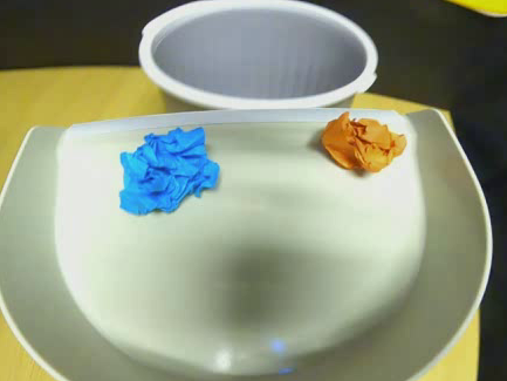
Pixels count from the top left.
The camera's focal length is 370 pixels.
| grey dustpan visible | YES |
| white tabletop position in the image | White tabletop not found |
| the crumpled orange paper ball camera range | 0.16 metres |
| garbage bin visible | YES |
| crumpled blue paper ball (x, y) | (168, 169) |
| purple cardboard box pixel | Not in frame |
